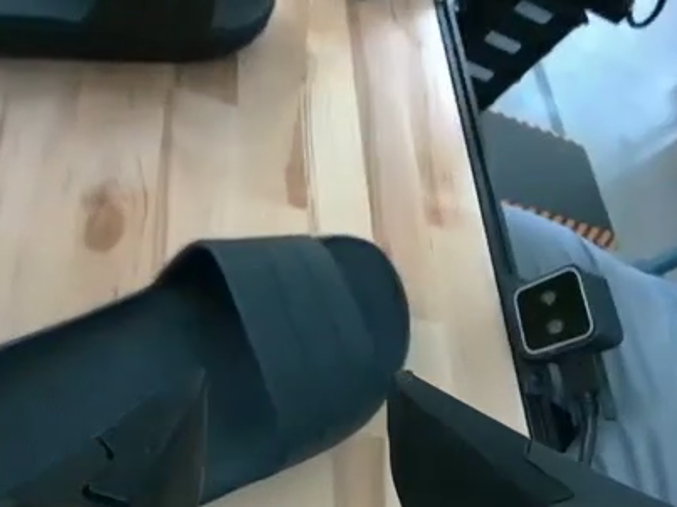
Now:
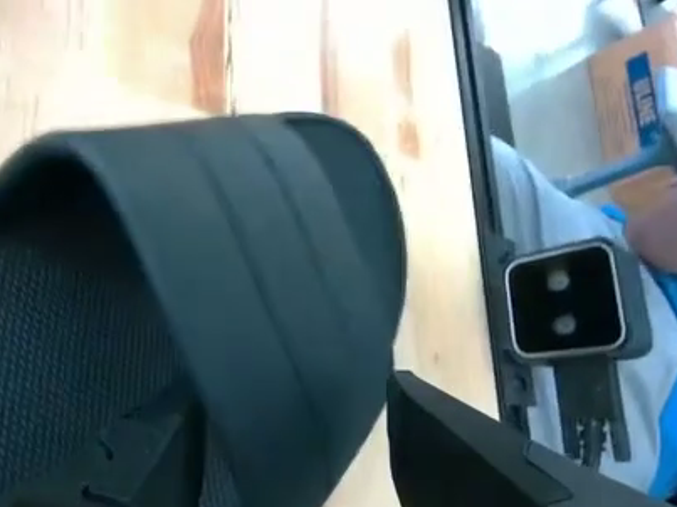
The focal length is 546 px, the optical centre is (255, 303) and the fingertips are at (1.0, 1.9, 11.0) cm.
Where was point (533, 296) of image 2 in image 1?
[533, 310]
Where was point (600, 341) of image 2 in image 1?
[576, 334]
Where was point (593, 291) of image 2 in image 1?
[571, 302]
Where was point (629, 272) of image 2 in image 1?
[594, 286]
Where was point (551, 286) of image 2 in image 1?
[544, 302]
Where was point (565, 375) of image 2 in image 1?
[567, 368]
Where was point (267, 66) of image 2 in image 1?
[332, 179]
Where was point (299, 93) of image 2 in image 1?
[353, 193]
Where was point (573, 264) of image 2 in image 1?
[557, 285]
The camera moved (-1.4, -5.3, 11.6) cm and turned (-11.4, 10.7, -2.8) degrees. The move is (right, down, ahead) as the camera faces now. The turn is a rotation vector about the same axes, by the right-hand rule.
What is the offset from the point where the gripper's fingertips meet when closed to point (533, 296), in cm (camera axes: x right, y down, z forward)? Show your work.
Match in image 1: (533, 310)
Lens distortion: small
With the camera's turn undone = (533, 310) rotated by (11.4, -10.7, 2.8) degrees = (419, 214)
Shift in x = 419 − 533 = -114 px
Pixels from centre = 419 − 255 = 164 px
Depth = (focal length × move right − pixels from centre × move ahead) / shift = (546 × (-1.4) − 164 × 11.6) / (-114) = (-764.4 − 1902.4) / (-114) = -2666.8 / (-114) = 23.4 cm
Right of the camera = (x − centre x) × depth / focal length = (533 − 255) × 23.4 / 546 = 11.9 cm
Down from the camera = (y − centre y) × depth / focal length = (296 − 303) × 23.4 / 546 = -0.3 cm
From the fingertips = (right, down, depth) − fingertips = (11.9, -0.3, 23.4) − (1.0, 1.9, 11.0) = (10.9, -2.2, 12.4) cm
Would closing now pinch that exact spot? no
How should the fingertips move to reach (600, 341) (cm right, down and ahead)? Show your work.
Match in image 1: (576, 334)
Lens distortion: small
With the camera's turn undone = (576, 334) rotated by (11.4, -10.7, 2.8) degrees = (453, 239)
Shift in x = 453 − 600 = -147 px
Pixels from centre = 453 − 255 = 198 px
Depth = (focal length × move right − pixels from centre × move ahead) / shift = (546 × (-1.4) − 198 × 11.6) / (-147) = (-764.4 − 2296.8) / (-147) = -3061.2 / (-147) = 20.8 cm
Right of the camera ≈ 13.3 cm
Down from the camera ≈ 1.5 cm
From the fingertips = (right, down, depth) − fingertips = (13.3, 1.5, 20.8) − (1.0, 1.9, 11.0) = (12.3, -0.4, 9.8) cm
Would closing now pinch that exact spot? no
